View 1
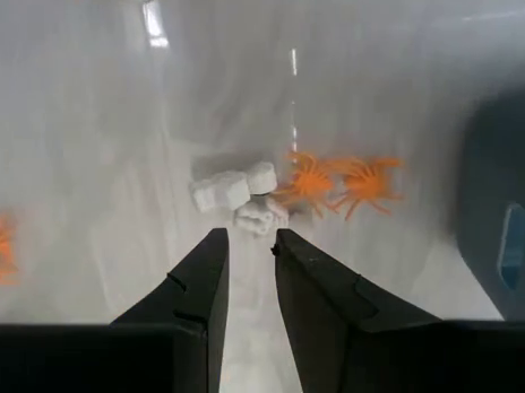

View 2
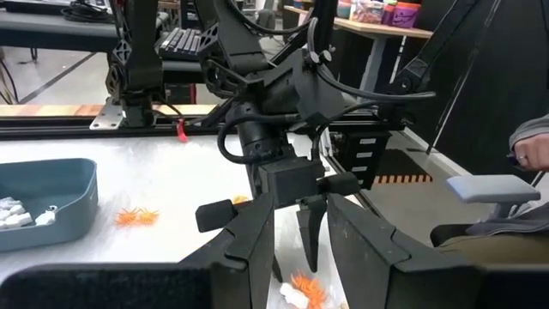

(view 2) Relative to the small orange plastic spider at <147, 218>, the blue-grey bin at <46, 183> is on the left in the image.
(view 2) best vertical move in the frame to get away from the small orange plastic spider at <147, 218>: up
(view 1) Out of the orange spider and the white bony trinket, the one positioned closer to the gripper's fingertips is the white bony trinket.
